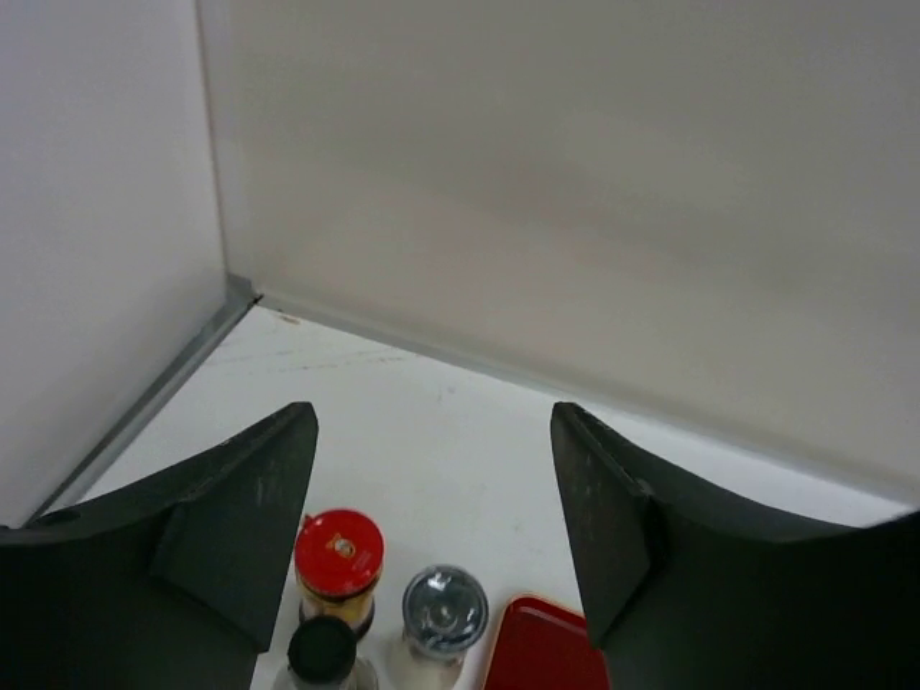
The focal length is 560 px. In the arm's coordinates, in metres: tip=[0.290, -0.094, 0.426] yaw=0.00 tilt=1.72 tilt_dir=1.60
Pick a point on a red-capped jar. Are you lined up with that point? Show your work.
Red-capped jar: at (339, 542)
Spot straight below the gripper: below the picture
Gap right in the picture ~ -0.022 m
Gap up in the picture ~ 0.114 m
Picture right, in the arm's axes = (cos(yaw), sin(yaw)) = (cos(0.00), sin(0.00)) = (1.000, 0.000)
Picture up, in the arm's axes = (-sin(yaw), cos(yaw)) = (0.000, 1.000)
Move = gap right * picture right + gap up * picture up = -0.022 * (1.000, 0.000) + 0.114 * (0.000, 1.000) = (-0.022, 0.114) m
Target = tip + move = (0.290, -0.094) + (-0.022, 0.114) = (0.268, 0.020) m
Distance to move = sqrt((-0.022)**2 + 0.114**2) = 0.116 m
Lined up (within 0.02 m)? 0.116 >= 0.02, so no
